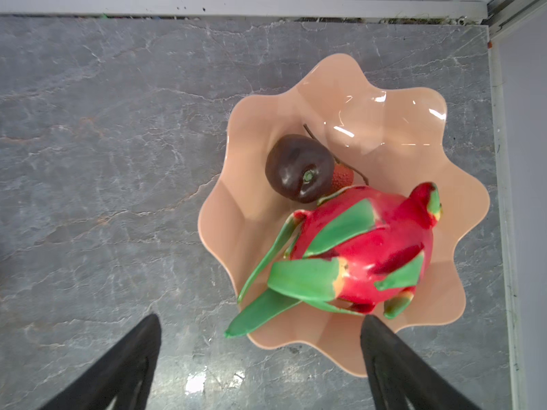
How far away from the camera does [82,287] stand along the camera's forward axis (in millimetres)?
232

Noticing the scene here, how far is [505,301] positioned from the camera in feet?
0.987

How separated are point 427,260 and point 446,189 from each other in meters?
0.092

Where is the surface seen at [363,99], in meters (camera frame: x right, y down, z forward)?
(0.086, -0.095, 0.224)

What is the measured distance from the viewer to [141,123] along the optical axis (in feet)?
0.793

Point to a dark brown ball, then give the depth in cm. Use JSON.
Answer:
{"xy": [298, 168], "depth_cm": 19.4}

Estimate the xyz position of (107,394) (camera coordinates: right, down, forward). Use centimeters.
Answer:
(-4.7, 5.0, 6.3)

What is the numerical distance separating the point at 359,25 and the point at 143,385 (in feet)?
1.184

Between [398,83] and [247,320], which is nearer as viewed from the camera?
[247,320]

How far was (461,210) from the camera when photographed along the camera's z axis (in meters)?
0.229

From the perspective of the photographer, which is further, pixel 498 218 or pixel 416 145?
pixel 498 218

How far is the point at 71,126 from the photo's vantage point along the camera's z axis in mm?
232

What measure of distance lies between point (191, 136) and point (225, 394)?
26.6 centimetres

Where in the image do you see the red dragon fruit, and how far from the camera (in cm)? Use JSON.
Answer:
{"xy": [364, 248], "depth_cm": 17.1}

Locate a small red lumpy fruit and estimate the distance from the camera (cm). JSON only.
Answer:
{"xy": [342, 176], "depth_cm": 22.9}

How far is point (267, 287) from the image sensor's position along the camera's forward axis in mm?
211

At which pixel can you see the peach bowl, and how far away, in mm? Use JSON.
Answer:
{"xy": [390, 117], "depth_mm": 228}

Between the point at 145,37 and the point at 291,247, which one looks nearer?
the point at 291,247

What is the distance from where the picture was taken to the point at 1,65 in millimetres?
223

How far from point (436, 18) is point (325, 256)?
1.122 ft

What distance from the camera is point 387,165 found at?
25.2cm
